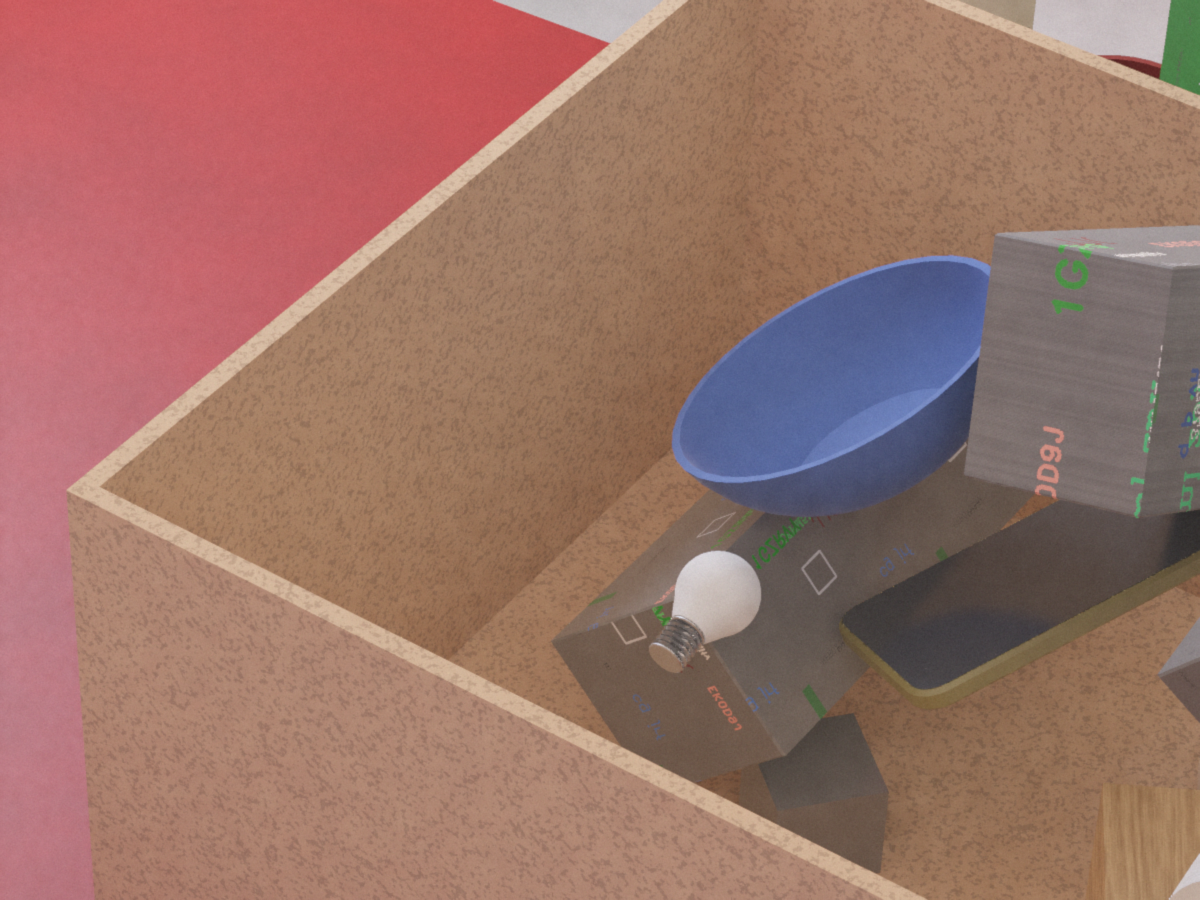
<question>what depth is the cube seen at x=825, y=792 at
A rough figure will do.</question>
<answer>147cm.</answer>
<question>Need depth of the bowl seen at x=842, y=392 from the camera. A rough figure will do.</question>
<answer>149cm.</answer>
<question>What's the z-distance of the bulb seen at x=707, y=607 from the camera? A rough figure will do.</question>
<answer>140cm.</answer>
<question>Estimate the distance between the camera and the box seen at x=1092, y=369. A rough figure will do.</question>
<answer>133cm.</answer>
